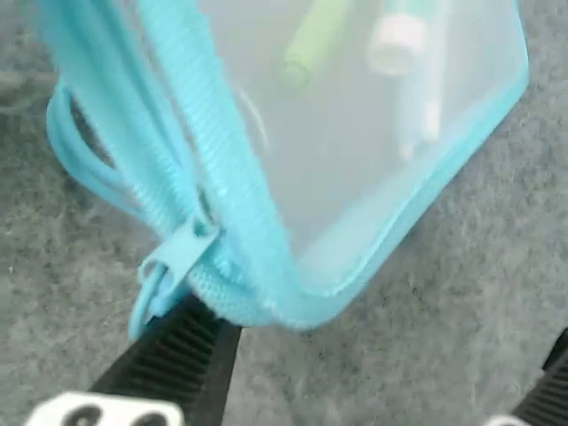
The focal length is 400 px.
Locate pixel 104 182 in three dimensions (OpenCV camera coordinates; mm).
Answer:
(-77, -13, 166)

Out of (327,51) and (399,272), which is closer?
(327,51)

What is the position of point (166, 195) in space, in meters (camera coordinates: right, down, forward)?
(-0.030, -0.004, 0.096)

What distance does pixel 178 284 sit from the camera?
0.317 feet

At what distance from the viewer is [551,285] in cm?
23.1

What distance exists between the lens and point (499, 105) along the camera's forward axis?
8.35 inches

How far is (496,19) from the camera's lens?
0.690 feet

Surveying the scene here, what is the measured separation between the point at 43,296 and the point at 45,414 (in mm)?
112

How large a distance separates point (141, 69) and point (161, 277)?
0.157 ft

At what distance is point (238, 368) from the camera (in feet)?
0.606

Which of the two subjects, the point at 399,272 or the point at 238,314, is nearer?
the point at 238,314

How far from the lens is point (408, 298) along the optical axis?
0.206 meters

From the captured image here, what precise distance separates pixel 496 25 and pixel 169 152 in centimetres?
19.8

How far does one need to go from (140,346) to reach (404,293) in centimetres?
14.9

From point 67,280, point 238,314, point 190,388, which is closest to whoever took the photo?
point 190,388

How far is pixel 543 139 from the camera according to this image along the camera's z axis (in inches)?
8.96

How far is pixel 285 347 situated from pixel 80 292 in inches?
3.66

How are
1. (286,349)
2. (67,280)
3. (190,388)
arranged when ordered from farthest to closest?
(286,349) → (67,280) → (190,388)

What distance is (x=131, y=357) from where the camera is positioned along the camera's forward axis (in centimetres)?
8.5

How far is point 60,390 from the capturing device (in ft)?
0.544

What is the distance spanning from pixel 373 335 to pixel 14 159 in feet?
0.582

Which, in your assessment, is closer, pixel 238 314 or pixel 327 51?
pixel 238 314

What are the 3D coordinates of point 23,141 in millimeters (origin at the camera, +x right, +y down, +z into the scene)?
(-107, -29, 160)
